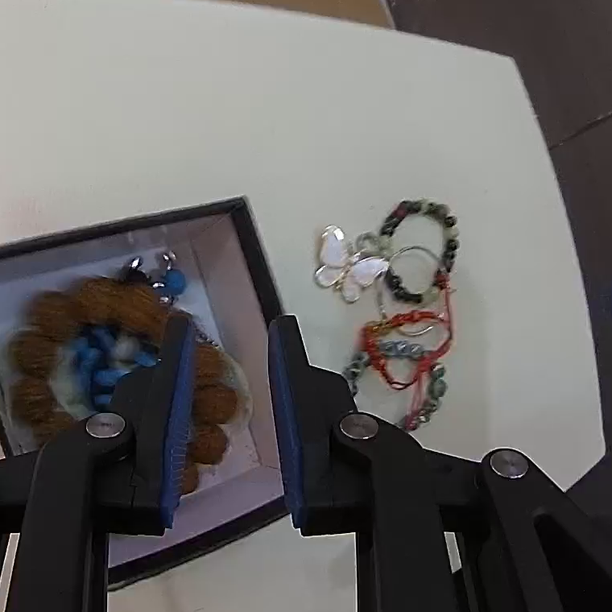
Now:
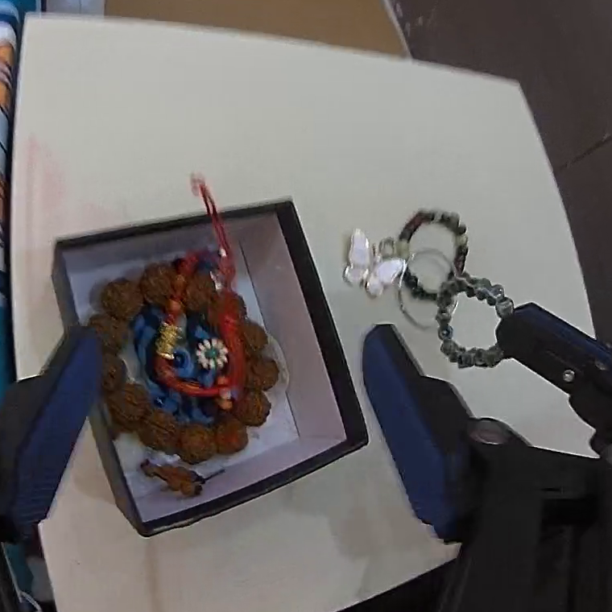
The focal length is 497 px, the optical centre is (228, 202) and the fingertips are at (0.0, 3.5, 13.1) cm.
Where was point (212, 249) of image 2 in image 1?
[158, 254]
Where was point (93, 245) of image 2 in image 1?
[11, 257]
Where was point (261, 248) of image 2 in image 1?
[212, 254]
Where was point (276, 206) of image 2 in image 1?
[228, 206]
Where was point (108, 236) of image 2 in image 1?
[28, 246]
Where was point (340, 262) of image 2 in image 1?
[311, 263]
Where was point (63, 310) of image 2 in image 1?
out of view
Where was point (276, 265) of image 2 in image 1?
[229, 272]
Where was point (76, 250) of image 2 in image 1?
out of view
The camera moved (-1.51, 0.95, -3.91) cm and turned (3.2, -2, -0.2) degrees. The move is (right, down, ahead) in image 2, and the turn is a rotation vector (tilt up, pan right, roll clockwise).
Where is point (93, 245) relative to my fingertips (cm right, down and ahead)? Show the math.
Same point in image 1: (11, 257)
Lens distortion: too large to triangulate
Depth ≈ 19.1 cm
Right of the camera = (x - centre x) · depth / focal length = (93 - 228) · 19.1 / 497 = -5.2 cm
Down from the camera = (y - centre y) · depth / focal length = (245 - 202) · 19.1 / 497 = 1.7 cm
From the fingertips = (right, down, depth) - fingertips = (-5.2, 1.7, 19.1) - (0.0, 3.5, 13.1) = (-5.2, -1.8, 6.0) cm
Between the fingers? no
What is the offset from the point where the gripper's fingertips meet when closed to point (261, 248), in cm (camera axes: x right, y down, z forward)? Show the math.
Same point in image 1: (212, 254)
Lens distortion: small
Corrected for the turn = (212, 254) rotated by (-3.2, 2, 0.2) degrees = (229, 282)
Parallax in y = 282 - 248 = 34 px
Pixels from centre = 282 - 202 = 80 px
Depth = (focal length · move down - pixels from centre · move ahead) / parallax = (497 · 0.95 - 80 · (-3.91)) / 34 = (472.15 - (-312.8)) / 34 = 784.95 / 34 = 23.1 cm
Right of the camera = (x - centre x) · depth / focal length = (261 - 228) · 23.1 / 497 = 1.5 cm
Down from the camera = (y - centre y) · depth / focal length = (248 - 202) · 23.1 / 497 = 2.1 cm
From the fingertips = (right, down, depth) - fingertips = (1.5, 2.1, 23.1) - (0.0, 3.5, 13.1) = (1.5, -1.4, 10.0) cm
Between the fingers? no
